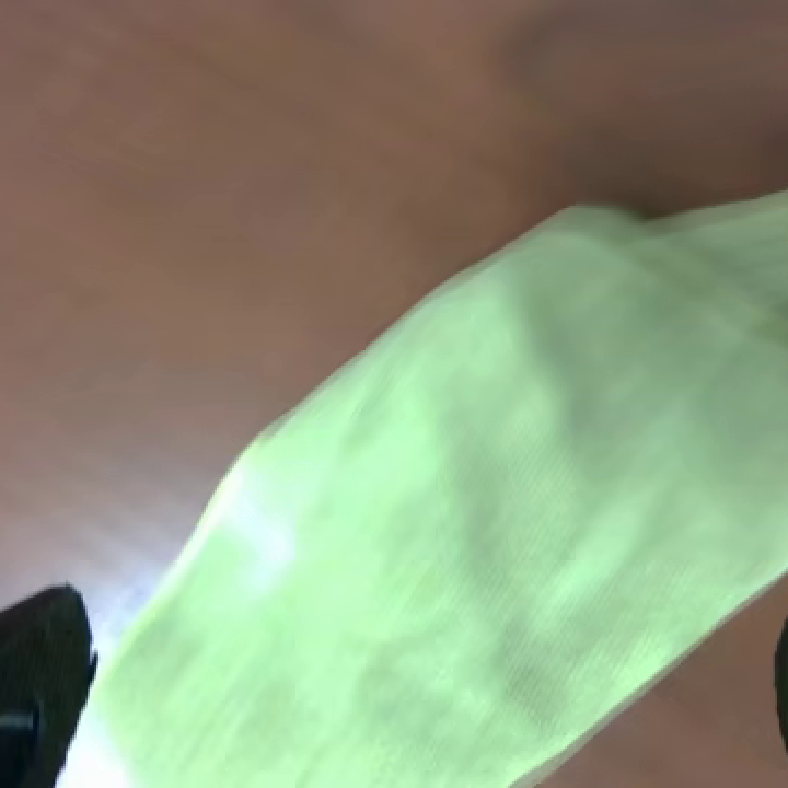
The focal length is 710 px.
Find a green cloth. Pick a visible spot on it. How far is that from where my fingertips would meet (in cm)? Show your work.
Where the fingertips would meet: pixel (427, 651), depth ~ 9.5 cm
Green cloth: pixel (598, 441), depth ~ 24.2 cm
Forward = object depth - fingertip depth = 24.2 - 9.5 = 14.7 cm
Right of the fingertips ~ 5.8 cm
Down from the fingertips ~ -1.8 cm
Total distance = sqrt(forward**2 + right**2 + down**2) = sqrt(14.7**2 + 5.8**2 + (-1.8)**2) = 15.9 cm
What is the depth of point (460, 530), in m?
0.244
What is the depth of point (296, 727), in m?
0.245
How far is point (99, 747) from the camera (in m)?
0.251
